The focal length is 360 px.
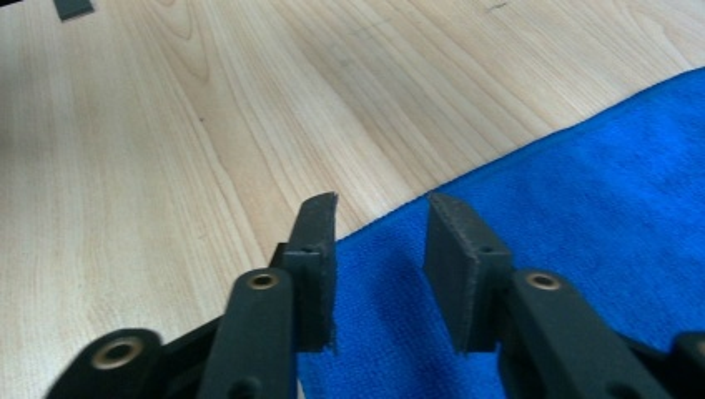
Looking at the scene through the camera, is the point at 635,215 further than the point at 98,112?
No

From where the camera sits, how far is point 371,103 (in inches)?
7.15

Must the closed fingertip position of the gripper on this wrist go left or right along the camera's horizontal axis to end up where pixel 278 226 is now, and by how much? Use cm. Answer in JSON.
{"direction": "left", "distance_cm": 3.9}

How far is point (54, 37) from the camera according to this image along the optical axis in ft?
0.72

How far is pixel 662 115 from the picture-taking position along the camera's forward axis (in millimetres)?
167

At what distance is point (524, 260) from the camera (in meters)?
0.14

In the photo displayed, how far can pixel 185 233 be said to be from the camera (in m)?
0.15

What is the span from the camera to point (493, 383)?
11.7cm

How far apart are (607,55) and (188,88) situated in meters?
0.22

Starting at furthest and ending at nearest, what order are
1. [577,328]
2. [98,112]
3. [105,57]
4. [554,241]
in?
[105,57], [98,112], [554,241], [577,328]

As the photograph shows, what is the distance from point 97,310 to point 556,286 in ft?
0.50

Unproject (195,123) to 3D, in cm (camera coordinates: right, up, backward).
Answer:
(-7.8, 3.8, -18.0)

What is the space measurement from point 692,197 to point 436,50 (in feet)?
0.44

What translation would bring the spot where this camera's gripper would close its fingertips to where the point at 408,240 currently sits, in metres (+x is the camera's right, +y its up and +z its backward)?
(0.013, -0.010, -0.031)

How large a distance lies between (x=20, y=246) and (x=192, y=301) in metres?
0.08

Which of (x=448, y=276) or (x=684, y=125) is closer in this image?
(x=448, y=276)

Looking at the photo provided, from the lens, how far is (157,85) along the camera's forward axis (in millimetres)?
195

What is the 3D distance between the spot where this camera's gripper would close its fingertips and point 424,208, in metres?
0.04

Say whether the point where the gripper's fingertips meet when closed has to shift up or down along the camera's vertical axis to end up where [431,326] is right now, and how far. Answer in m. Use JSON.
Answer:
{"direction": "down", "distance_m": 0.038}

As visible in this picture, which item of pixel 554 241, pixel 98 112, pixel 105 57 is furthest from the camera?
pixel 105 57

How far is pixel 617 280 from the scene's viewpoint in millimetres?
130

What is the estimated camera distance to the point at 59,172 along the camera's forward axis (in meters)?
0.17

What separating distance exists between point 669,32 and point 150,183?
0.28 metres

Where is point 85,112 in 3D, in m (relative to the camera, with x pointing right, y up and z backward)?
(-0.139, 0.045, -0.187)

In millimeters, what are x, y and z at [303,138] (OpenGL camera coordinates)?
(-23, 29, -172)

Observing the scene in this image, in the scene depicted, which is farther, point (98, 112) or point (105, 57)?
point (105, 57)

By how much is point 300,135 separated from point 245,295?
0.391 feet
